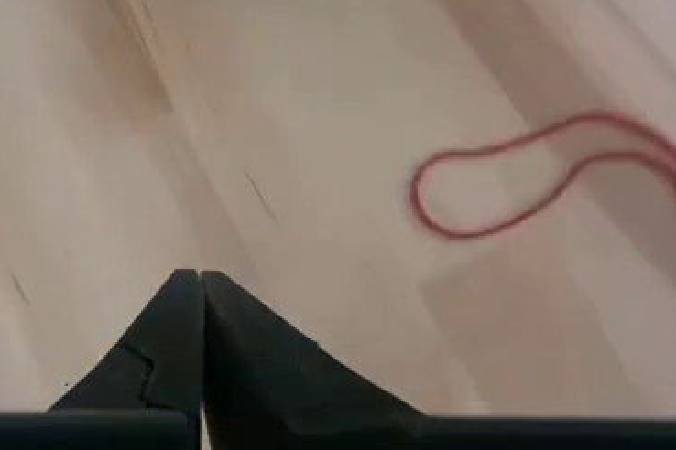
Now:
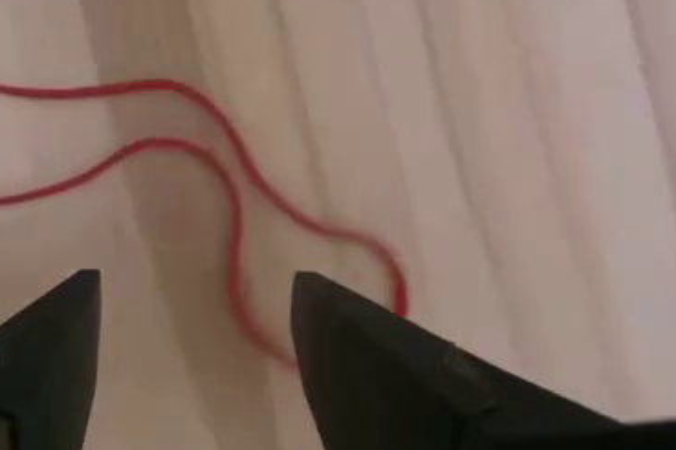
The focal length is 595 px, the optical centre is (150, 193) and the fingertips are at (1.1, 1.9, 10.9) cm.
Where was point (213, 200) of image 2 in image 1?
[660, 187]
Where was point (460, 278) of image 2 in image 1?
out of view
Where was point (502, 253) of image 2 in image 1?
out of view
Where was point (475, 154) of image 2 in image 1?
out of view
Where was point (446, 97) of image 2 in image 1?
out of view
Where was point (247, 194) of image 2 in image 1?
out of view
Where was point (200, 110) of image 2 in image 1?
[618, 127]
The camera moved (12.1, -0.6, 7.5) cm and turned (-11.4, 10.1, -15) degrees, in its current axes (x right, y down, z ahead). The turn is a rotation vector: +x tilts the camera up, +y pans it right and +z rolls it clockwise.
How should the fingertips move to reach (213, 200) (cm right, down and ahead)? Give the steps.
In image 1: (660, 187)
Lens distortion: small
Without the rotation = (660, 187) rotated by (11.4, -10.1, 15) degrees = (502, 181)
Parallax in x = 502 − 213 = 289 px
Pixels from centre = 502 − 150 = 352 px
Depth = (focal length × move right − pixels from centre × move ahead) ÷ parallax = (595 × 12.1 − 352 × 7.5) ÷ 289 = (7199.5 − 2640) ÷ 289 = 4559.5 ÷ 289 = 15.8 cm
Right of the camera = (x − centre x) × depth ÷ focal length = (213 − 150) × 15.8 ÷ 595 = 1.7 cm
Down from the camera = (y − centre y) × depth ÷ focal length = (200 − 193) × 15.8 ÷ 595 = 0.2 cm
Offset = (right, down, depth) − fingertips = (1.7, 0.2, 15.8) − (1.1, 1.9, 10.9) = (0.6, -1.7, 4.9) cm
Would the fingertips close on that exact spot? no
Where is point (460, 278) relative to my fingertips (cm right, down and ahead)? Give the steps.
In image 1: out of view, so can't triangulate
Depth by eye ≈ 15.3 cm
Right of the camera = (x − centre x) × depth ÷ focal length = (460 − 150) × 15.3 ÷ 595 = 8.0 cm
Down from the camera = (y − centre y) × depth ÷ focal length = (278 − 193) × 15.3 ÷ 595 = 2.2 cm
Offset = (right, down, depth) − fingertips = (8.0, 2.2, 15.3) − (1.1, 1.9, 10.9) = (6.9, 0.3, 4.4) cm
Would the fingertips close on that exact spot? no
